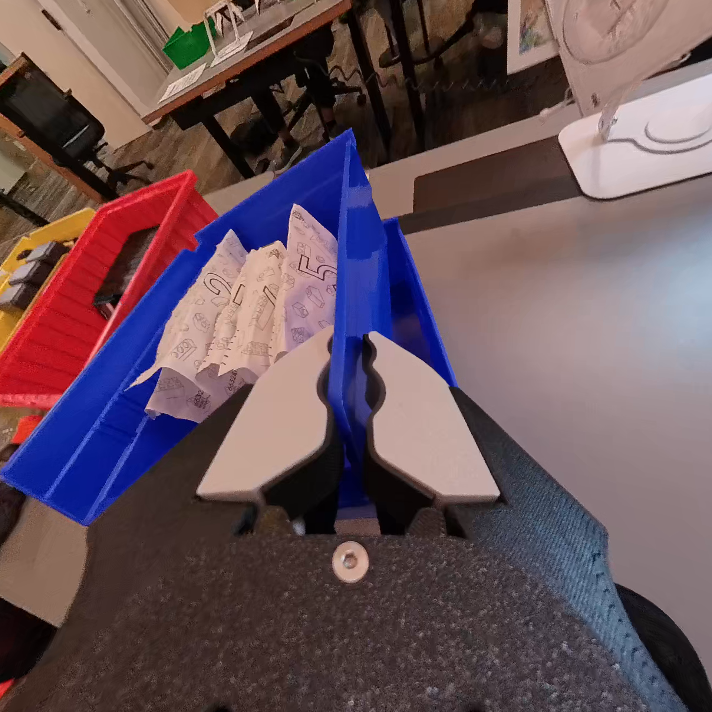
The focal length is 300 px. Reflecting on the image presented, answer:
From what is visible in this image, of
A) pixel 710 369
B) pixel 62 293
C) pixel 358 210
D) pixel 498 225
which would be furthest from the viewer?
pixel 62 293

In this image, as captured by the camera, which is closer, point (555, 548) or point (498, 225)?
point (555, 548)

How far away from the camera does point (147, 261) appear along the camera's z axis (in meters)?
0.42

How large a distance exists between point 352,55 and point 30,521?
364.5 centimetres

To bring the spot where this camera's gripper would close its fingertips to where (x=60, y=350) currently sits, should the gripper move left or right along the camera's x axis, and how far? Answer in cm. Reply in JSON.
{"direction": "left", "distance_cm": 52.7}

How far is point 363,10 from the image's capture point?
2761mm

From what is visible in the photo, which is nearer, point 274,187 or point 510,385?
point 274,187

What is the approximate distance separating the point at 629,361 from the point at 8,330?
96.3cm

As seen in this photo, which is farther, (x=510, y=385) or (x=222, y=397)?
(x=510, y=385)

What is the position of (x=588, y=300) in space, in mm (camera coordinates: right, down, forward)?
(259, -62, 333)

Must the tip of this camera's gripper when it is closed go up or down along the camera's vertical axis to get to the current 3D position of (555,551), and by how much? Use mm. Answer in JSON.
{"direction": "down", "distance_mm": 45}

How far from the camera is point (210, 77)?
4.494ft

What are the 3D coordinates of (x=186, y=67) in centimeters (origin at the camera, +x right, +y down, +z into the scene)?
(-93.4, -158.8, 164.5)

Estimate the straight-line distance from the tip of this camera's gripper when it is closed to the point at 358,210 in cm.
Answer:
9.4

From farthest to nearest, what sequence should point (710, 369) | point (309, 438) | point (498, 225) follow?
point (498, 225), point (710, 369), point (309, 438)

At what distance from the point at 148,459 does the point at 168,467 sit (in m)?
0.19

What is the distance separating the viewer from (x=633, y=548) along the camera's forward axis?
23.9 cm

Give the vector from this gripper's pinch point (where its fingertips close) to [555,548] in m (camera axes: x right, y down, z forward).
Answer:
(0.038, 0.045, -0.088)

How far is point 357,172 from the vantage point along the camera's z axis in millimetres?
217

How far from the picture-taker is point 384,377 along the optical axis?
9.7 centimetres

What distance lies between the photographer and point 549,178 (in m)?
0.42

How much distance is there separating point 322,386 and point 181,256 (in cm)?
28.5

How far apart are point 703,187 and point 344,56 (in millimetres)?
3431

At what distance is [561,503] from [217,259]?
0.871 feet

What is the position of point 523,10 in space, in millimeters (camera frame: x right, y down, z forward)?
(140, -289, 250)

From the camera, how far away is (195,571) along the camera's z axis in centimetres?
4.7

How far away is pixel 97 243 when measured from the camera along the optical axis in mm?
592
